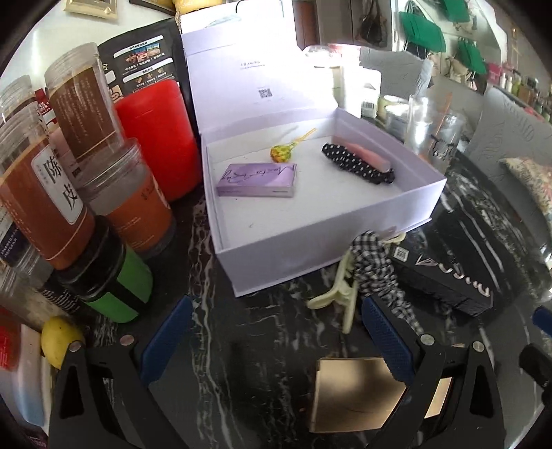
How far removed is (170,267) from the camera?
0.193 metres

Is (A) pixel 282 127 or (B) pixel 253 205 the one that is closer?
(B) pixel 253 205

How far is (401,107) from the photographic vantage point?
1.044 ft

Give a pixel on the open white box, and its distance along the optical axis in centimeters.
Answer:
(311, 248), 15.2 centimeters

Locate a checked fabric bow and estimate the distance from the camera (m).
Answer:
(374, 263), 0.129 m

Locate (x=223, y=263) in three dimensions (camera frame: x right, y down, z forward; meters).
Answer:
(-0.033, 0.019, 0.134)

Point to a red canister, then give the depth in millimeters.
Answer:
[155,137], 189 millimeters

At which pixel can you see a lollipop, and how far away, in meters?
[281, 151], 0.263 meters

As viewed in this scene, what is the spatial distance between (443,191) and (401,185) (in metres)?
0.084

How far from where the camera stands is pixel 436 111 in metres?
0.160

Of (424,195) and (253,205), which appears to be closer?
(424,195)

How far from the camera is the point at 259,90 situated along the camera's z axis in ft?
0.916

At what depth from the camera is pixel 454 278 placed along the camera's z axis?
12.4 cm

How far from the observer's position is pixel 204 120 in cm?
26.5

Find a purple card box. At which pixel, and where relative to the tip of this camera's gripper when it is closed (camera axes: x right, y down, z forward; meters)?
(257, 179), offset (-0.020, -0.097, 0.105)

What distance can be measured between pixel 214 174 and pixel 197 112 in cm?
10.6

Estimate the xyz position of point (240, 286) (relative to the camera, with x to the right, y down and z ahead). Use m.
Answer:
(-0.027, 0.041, 0.161)

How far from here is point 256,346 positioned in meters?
0.140

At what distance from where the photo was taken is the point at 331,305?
6.10 inches

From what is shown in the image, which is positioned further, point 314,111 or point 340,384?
point 314,111

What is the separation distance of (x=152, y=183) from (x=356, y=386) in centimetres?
23.0

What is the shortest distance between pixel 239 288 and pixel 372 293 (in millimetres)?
100

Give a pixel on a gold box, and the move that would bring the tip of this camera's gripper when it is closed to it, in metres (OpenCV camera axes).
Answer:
(352,394), offset (0.040, 0.048, -0.049)
